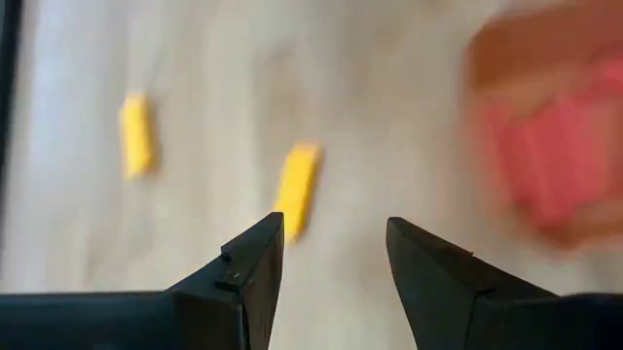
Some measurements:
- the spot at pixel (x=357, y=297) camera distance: 9.7in.
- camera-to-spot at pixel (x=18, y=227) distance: 13.1in.
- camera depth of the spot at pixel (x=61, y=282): 12.1in.
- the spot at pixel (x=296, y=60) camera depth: 11.8in.
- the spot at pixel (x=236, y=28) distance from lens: 12.6in.
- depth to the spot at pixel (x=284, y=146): 11.2in.
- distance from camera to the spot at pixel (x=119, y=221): 12.1in.
